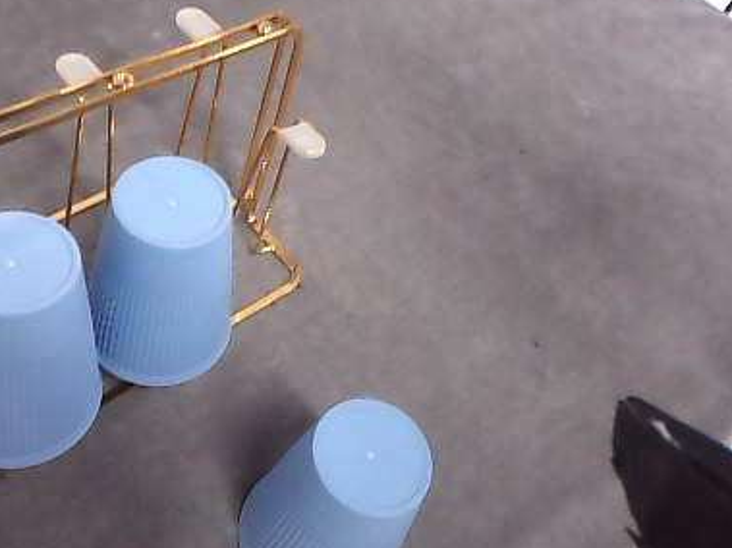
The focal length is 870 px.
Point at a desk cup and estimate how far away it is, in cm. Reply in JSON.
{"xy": [333, 508], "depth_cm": 37.6}
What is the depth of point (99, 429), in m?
0.49
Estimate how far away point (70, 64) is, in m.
0.46
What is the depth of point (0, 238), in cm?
37.8
